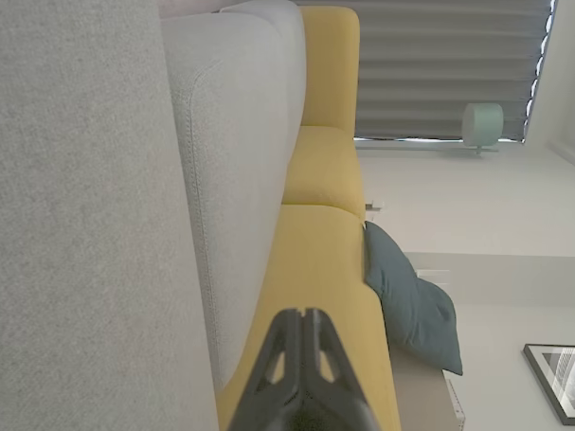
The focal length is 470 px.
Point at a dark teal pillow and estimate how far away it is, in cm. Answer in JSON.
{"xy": [419, 311], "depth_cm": 145.0}
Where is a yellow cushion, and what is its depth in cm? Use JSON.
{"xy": [314, 270], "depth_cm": 132.3}
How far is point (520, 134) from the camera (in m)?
3.70
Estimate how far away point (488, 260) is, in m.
2.11
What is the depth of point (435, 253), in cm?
211.1
